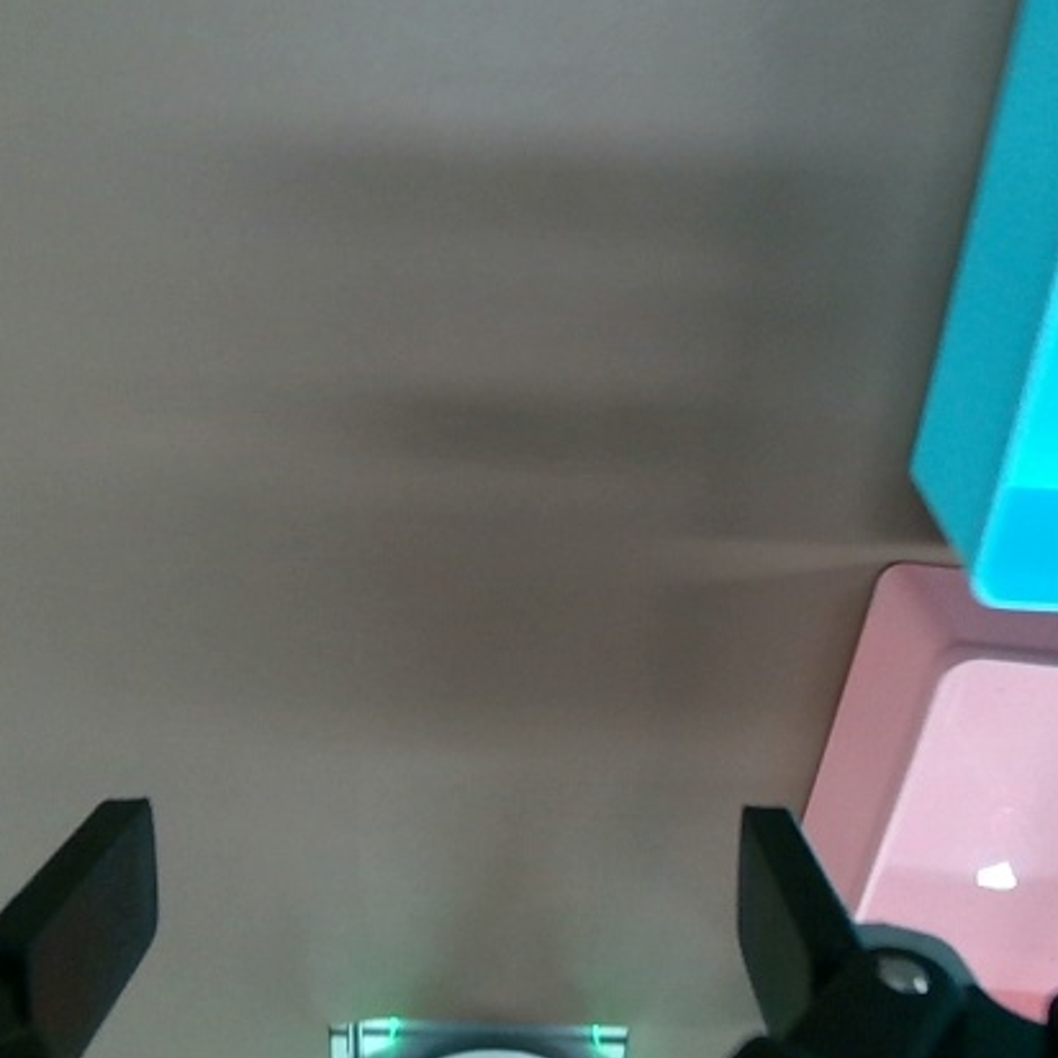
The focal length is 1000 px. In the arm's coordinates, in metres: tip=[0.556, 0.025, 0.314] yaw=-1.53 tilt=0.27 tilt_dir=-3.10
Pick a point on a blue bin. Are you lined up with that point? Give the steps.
Blue bin: at (1054, 312)
Spot straight below the gripper: (489, 335)
Offset right in the picture ≈ 0.205 m
Offset up in the picture ≈ 0.032 m
Picture right, in the arm's axes = (cos(yaw), sin(yaw)) = (cos(-1.53), sin(-1.53)) = (0.041, -0.999)
Picture up, in the arm's axes = (-sin(yaw), cos(yaw)) = (0.999, 0.041)
Move = offset right · picture right + offset up · picture up = 0.205 · (0.041, -0.999) + 0.032 · (0.999, 0.041) = (0.040, -0.203) m
Target = tip + move = (0.556, 0.025) + (0.040, -0.203) = (0.596, -0.178) m
Length of the move = √(0.040² + (-0.203)²) = 0.207 m
Lined up (within 0.02 m)? 0.207 ≥ 0.02, so no
